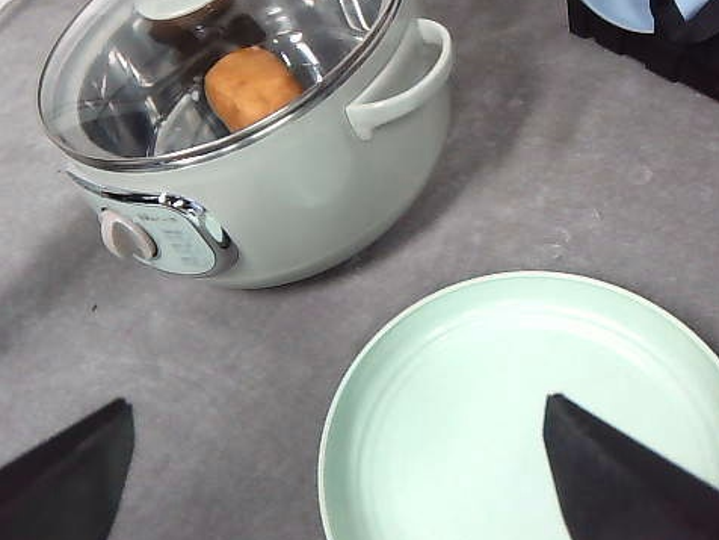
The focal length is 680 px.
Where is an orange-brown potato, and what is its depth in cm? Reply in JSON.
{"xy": [251, 83], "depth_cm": 43.2}
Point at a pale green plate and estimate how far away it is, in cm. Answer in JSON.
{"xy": [438, 502], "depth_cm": 33.7}
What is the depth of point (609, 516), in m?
0.10
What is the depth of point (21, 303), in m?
0.53
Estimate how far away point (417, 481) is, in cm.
34.6
